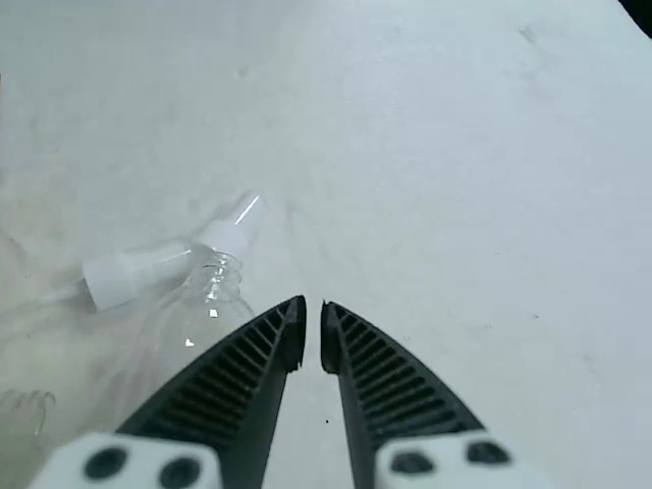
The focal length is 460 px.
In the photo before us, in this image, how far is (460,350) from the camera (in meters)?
0.219

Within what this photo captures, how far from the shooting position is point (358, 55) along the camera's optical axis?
34.2cm

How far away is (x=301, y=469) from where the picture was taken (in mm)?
176

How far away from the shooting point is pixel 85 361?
18.3 centimetres

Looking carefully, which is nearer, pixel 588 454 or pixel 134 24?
pixel 588 454

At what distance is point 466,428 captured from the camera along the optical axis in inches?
3.30

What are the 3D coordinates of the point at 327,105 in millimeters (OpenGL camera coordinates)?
(-4, 91, -301)

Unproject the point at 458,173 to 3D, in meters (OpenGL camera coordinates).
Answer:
(0.079, 0.045, -0.289)

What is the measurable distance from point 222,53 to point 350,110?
9.6 cm

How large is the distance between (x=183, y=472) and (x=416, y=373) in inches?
2.01

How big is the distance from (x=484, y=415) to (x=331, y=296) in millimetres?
86

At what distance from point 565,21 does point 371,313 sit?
0.383 m

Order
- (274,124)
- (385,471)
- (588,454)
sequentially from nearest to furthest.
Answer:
(385,471)
(588,454)
(274,124)

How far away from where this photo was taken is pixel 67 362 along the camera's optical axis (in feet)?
0.594

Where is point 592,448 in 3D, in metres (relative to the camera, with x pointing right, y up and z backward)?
(0.115, -0.091, -0.205)

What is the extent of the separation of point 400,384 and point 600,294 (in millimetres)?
208

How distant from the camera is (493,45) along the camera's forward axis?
38.6 cm

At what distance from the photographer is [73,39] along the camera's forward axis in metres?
0.291

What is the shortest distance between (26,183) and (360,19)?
0.271 metres

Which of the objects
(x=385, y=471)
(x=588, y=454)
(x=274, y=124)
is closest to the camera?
(x=385, y=471)

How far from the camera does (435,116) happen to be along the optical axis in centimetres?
31.7

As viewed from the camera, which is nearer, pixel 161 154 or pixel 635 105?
pixel 161 154

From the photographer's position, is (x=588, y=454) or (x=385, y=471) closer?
(x=385, y=471)
